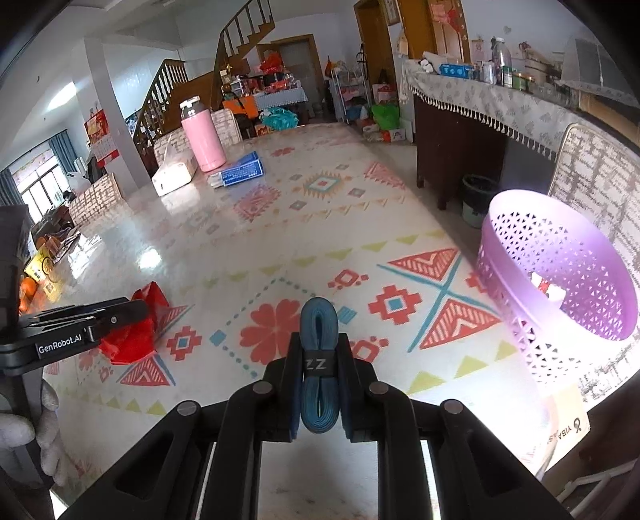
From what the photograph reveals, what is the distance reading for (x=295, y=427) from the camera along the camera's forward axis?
0.221 feet

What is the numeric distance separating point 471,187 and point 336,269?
133.2 cm

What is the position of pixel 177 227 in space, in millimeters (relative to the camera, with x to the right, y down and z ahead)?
(-212, -75, 328)

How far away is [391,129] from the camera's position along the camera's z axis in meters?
2.478

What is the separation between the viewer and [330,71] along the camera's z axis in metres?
2.991

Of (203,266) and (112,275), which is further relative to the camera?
(112,275)

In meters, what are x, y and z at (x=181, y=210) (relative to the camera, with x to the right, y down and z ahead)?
(-0.235, -0.116, 0.373)

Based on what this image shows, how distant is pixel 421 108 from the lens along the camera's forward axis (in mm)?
1178

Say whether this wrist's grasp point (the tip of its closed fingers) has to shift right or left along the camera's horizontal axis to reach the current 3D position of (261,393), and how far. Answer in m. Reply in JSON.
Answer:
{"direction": "left", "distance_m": 0.019}

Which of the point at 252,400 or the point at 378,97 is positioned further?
the point at 378,97

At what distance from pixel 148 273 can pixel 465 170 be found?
5.244ft

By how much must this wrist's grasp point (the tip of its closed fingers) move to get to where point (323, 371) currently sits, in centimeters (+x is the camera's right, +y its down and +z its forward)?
(0.2, 0.3, -3.3)

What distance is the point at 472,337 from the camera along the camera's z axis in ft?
0.436

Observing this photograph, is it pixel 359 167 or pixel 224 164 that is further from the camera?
pixel 224 164

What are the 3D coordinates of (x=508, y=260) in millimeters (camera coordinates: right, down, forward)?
(138, -11, 136)

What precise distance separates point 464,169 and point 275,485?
1.628 m

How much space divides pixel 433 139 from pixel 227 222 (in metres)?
1.475

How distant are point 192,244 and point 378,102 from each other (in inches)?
141.34

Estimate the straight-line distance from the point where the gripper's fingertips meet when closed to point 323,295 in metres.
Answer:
0.059

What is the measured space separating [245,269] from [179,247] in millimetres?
131

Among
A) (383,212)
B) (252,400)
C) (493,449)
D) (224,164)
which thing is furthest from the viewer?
(224,164)

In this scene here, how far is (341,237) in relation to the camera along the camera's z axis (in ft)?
0.742

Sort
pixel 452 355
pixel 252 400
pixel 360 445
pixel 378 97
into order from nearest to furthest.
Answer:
pixel 252 400
pixel 360 445
pixel 452 355
pixel 378 97

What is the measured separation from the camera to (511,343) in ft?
0.396

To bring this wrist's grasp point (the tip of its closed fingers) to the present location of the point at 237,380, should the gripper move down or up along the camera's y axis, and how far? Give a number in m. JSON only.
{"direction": "down", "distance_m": 0.033}

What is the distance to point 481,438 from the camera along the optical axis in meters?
0.048

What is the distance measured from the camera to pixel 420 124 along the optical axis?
130.5cm
